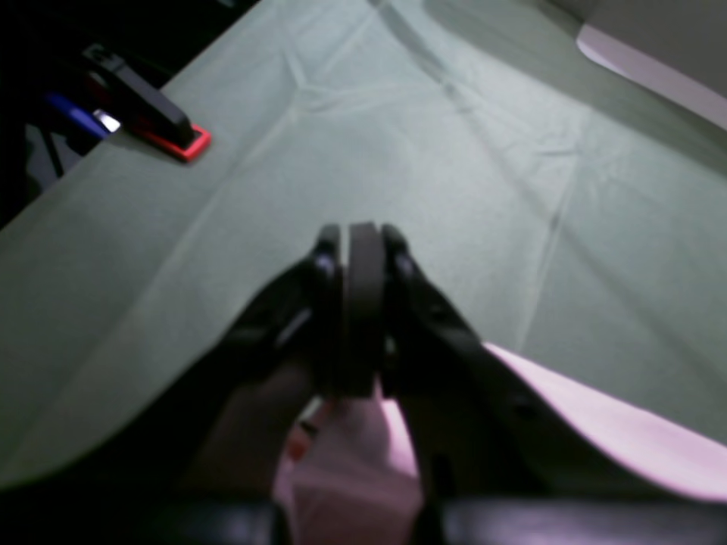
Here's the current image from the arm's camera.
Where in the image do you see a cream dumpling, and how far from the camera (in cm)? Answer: I can't tell, because I don't see any cream dumpling.
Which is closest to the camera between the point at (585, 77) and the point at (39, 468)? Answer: The point at (39, 468).
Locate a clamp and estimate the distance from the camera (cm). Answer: (177, 139), 30.1 centimeters
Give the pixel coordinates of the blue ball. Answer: No blue ball in view, so I can't say.
